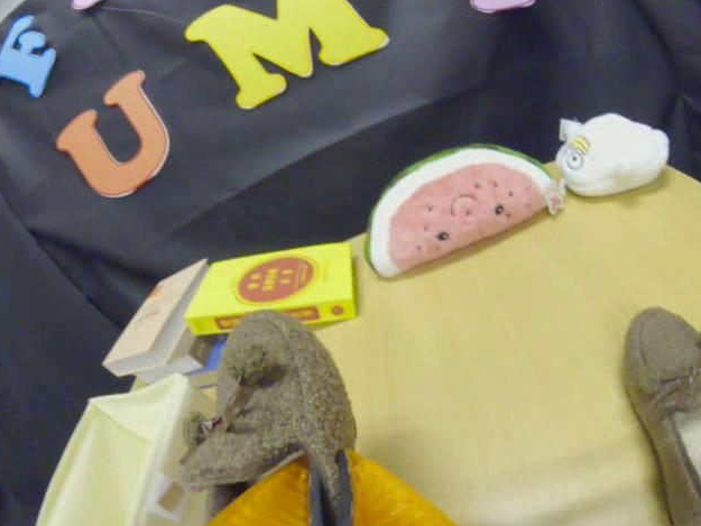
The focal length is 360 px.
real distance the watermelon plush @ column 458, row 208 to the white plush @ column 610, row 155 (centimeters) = 26.5
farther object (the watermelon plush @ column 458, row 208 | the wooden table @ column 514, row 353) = watermelon plush
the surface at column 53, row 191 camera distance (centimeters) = 77.4
